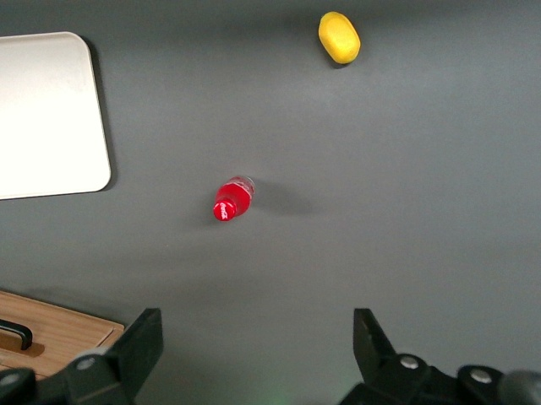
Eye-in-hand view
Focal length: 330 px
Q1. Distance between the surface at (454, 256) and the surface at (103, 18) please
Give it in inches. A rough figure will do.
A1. 30 in

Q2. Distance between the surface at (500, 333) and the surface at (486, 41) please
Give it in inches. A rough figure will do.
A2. 22 in

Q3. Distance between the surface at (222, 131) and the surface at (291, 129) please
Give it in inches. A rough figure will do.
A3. 5 in

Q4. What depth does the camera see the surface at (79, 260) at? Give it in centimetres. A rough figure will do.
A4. 62 cm

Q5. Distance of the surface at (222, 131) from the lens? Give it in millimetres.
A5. 577 mm

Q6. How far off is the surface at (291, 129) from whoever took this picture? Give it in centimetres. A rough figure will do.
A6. 58 cm

